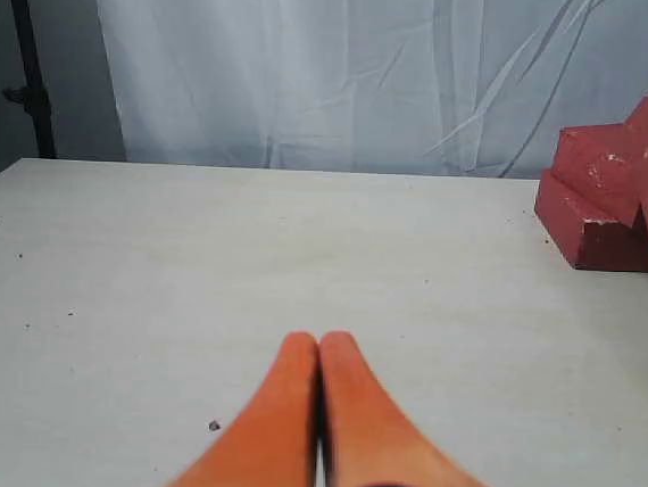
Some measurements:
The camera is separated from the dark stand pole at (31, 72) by 0.72 metres.
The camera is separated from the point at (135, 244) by 0.53 metres.
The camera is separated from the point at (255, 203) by 0.61 metres.
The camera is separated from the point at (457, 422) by 0.35 metres.
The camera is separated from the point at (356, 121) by 0.72 metres.
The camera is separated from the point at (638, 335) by 0.43 metres.
